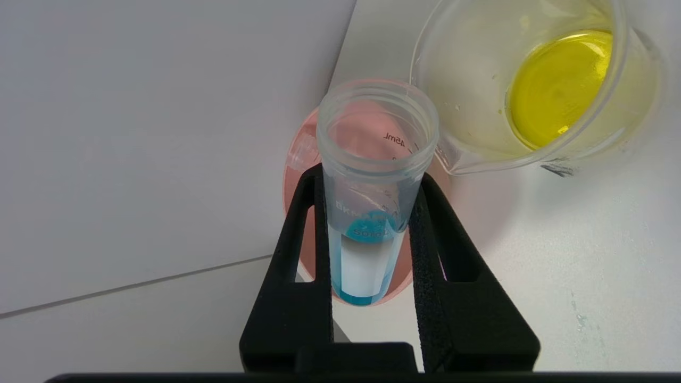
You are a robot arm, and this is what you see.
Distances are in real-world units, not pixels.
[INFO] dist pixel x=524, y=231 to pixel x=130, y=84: 12 inches
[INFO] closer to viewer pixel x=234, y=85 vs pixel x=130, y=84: pixel x=130, y=84
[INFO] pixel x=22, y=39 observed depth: 8 inches
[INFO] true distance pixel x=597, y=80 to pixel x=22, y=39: 13 inches
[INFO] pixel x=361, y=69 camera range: 13 inches
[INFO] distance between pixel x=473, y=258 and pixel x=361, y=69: 11 inches
